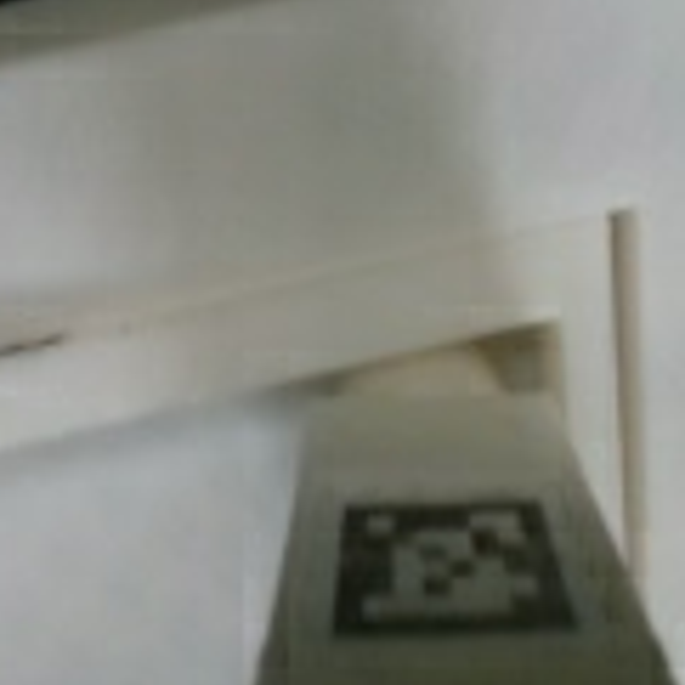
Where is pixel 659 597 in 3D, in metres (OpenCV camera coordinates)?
(0.043, 0.019, 0.119)

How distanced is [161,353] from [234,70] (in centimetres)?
2.3

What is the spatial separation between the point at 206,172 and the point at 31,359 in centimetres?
2.8

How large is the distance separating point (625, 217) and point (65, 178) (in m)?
0.069

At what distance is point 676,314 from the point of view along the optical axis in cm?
11.0

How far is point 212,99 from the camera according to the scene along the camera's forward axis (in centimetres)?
10.9

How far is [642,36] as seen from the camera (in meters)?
0.103

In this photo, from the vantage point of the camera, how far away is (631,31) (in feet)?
0.339

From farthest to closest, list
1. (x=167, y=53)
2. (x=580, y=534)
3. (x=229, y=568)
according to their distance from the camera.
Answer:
(x=229, y=568) → (x=167, y=53) → (x=580, y=534)

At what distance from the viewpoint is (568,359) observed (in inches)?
4.40

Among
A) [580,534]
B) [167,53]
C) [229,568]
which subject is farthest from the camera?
[229,568]

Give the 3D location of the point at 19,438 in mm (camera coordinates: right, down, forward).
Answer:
(-42, 7, 120)

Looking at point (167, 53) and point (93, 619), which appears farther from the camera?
point (93, 619)

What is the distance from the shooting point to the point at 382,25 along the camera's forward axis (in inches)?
4.15

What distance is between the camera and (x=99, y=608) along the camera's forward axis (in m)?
0.137

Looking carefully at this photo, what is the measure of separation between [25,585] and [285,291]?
52 mm

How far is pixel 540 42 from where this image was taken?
0.343 feet

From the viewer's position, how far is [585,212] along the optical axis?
10.8cm

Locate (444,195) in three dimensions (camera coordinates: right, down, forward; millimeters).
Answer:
(13, -10, 109)

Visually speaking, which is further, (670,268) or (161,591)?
(161,591)

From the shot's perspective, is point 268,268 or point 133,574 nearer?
point 268,268
